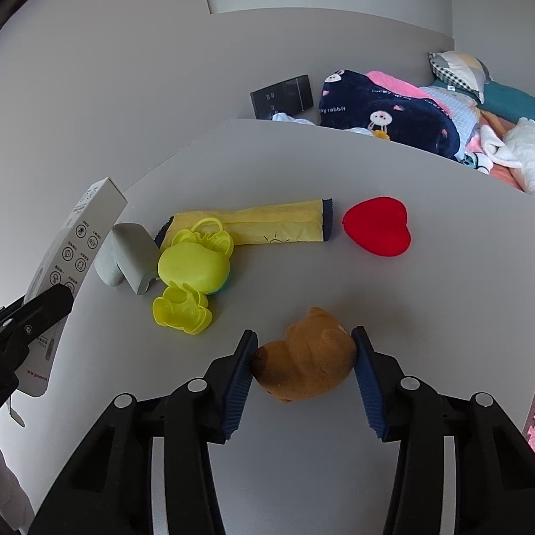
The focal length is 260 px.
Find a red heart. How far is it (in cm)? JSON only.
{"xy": [377, 231], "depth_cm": 16.2}
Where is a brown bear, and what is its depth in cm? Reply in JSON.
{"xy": [306, 365], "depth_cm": 9.7}
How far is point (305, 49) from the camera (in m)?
0.42
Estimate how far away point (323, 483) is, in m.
0.09
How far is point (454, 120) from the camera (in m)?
0.60
